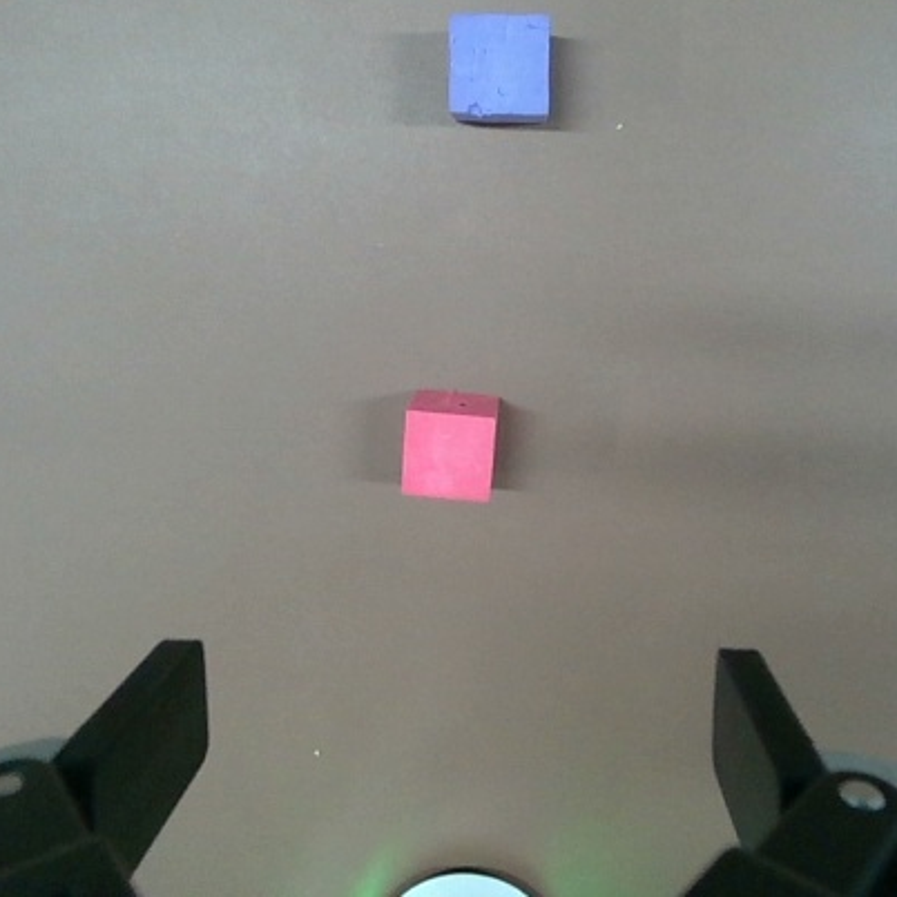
To line up with the pinkish-red cube located at (451, 427), the gripper must shift left.
The straight-line distance between the gripper tips and the purple-blue cube located at (496, 50) is 44.2 centimetres.
Depth-wise, along the approach, the pinkish-red cube located at (451, 427) lies in front of the fingers by 40.8 centimetres.
